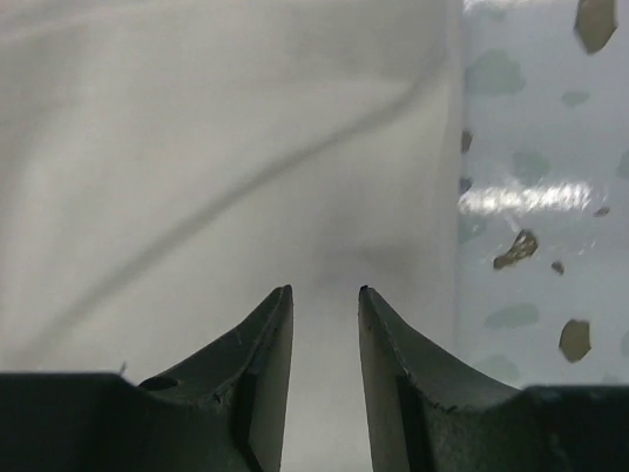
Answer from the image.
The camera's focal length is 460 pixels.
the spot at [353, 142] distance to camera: 16.9 cm
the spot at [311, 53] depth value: 16.0 cm
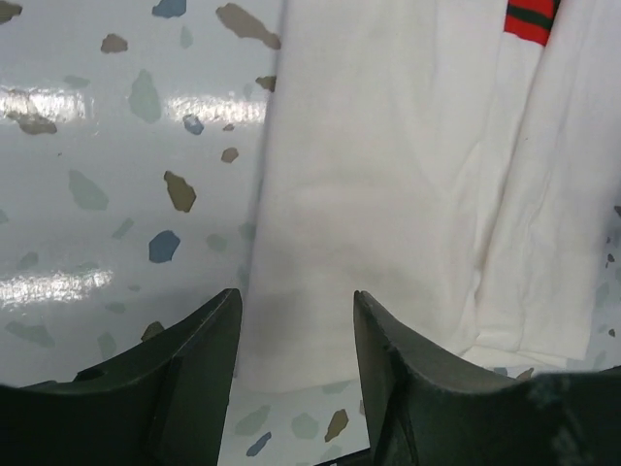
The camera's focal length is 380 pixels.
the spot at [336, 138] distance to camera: 19.5 cm
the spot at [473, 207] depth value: 23.6 cm
